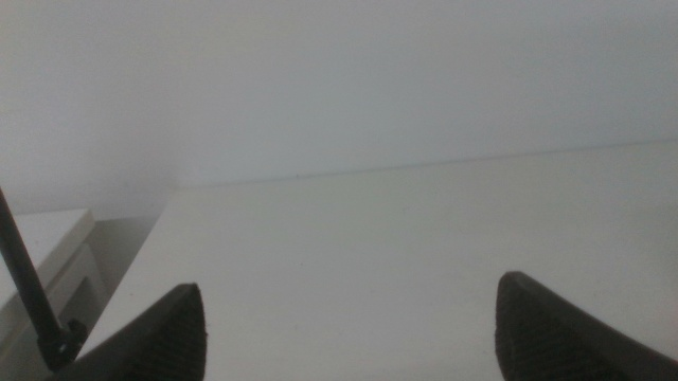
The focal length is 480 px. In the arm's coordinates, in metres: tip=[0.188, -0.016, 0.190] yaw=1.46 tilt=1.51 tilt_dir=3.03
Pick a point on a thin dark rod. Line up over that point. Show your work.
Thin dark rod: at (25, 280)
Going straight down, the gripper lands: below the picture
Gap right in the picture ≈ -0.295 m
Gap up in the picture ≈ 0.263 m
Picture right, in the arm's axes = (cos(yaw), sin(yaw)) = (cos(1.46), sin(1.46)) = (0.111, 0.994)
Picture up, in the arm's axes = (-sin(yaw), cos(yaw)) = (-0.994, 0.111)
Move = gap right × picture right + gap up × picture up = -0.295 × (0.111, 0.994) + 0.263 × (-0.994, 0.111) = (-0.294, -0.264) m
New position = tip + move = (0.188, -0.016) + (-0.294, -0.264) = (-0.106, -0.280) m
Length of the move = √((-0.294)² + (-0.264)²) = 0.395 m
Lined up to begin with (within 0.02 m)? 0.395 ≥ 0.02, so no
